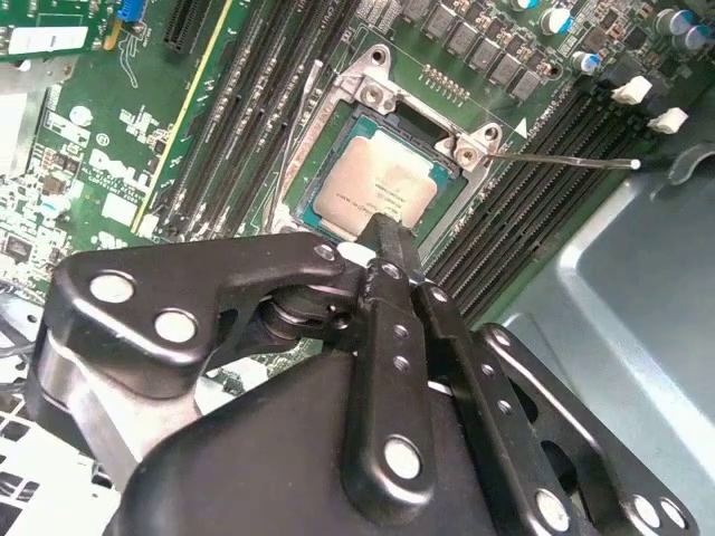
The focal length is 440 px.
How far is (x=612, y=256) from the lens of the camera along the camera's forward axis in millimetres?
189

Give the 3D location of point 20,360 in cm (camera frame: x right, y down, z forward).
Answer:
(-20.4, 5.8, 26.6)

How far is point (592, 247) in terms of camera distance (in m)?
0.202

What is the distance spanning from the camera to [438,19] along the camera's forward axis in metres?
0.160

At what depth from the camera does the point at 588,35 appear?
0.167 meters

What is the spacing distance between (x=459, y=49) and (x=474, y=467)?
0.148 meters

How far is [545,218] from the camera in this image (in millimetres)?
204

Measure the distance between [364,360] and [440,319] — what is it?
3.9cm

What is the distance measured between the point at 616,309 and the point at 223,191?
0.171 m

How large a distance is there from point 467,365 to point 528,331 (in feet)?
0.422

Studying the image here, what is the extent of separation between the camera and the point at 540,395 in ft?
0.344

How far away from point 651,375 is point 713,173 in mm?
81

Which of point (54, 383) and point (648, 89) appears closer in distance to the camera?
point (54, 383)

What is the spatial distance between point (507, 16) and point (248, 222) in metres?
0.137

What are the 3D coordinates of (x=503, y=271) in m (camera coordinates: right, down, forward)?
(0.072, 0.003, 0.217)

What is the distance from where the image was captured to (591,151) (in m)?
0.185

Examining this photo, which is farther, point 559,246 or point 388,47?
point 559,246

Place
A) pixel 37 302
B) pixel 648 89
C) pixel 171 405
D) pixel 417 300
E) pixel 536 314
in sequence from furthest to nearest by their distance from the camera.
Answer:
1. pixel 37 302
2. pixel 536 314
3. pixel 648 89
4. pixel 417 300
5. pixel 171 405

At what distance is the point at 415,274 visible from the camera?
5.56 inches

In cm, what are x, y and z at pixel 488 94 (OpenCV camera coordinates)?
(5.4, -7.0, 17.9)

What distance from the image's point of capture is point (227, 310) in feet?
0.302

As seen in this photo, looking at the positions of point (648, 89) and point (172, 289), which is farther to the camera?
point (648, 89)

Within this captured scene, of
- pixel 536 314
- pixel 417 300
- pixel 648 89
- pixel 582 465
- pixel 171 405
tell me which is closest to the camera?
pixel 171 405
